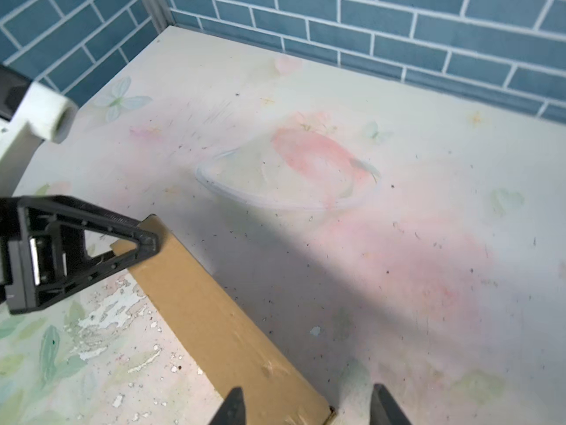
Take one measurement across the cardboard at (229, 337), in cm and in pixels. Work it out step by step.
True size ~ 4.2 cm
Edge pixels: (197, 362), (251, 321)
Size in the image = sqrt((251 - 197)**2 + (362 - 321)**2) = 68 px
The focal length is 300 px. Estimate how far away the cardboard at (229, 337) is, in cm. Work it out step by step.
Distance = focal length * true size / size in the image = 300 * 4.2 / 68 = 18.5 cm
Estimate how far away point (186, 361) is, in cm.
33.1
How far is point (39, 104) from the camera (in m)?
0.20
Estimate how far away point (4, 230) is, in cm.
18.7
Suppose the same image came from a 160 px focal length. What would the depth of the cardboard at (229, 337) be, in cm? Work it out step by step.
Distance = focal length * true size / size in the image = 160 * 4.2 / 68 = 9.9 cm
